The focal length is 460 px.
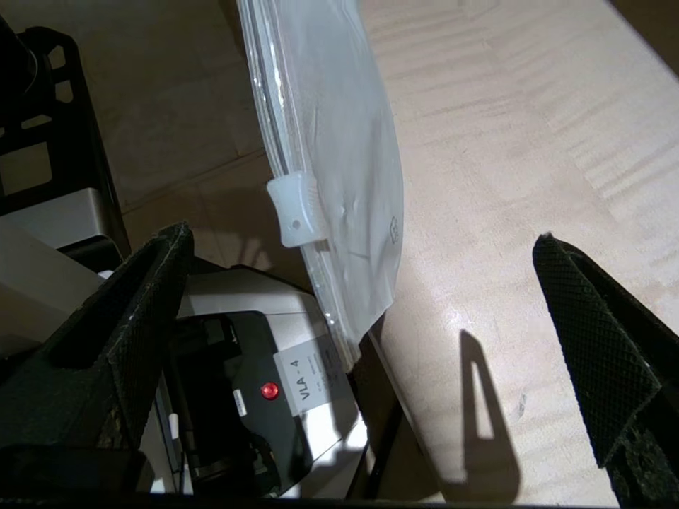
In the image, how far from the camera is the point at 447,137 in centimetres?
25.8

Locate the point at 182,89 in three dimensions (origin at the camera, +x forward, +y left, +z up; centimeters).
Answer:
(127.3, 44.6, 46.9)

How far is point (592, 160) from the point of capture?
0.25 m

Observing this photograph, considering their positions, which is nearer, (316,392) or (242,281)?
(316,392)

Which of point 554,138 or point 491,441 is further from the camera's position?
point 554,138

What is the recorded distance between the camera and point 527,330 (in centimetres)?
21.9

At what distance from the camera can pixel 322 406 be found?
0.70 metres

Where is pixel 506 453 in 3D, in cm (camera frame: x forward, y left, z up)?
(20.2, -7.4, -8.8)

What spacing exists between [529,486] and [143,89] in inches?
54.92

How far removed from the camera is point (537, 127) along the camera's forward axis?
256mm

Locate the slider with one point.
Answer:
(295,211)

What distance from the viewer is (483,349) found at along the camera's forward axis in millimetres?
217

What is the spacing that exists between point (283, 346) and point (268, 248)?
1.243 ft

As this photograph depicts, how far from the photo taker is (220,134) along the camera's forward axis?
1.21m

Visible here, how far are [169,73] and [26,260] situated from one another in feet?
3.98

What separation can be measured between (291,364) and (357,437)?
15.2 cm

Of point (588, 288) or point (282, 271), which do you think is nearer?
point (588, 288)

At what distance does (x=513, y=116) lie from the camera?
0.26 meters
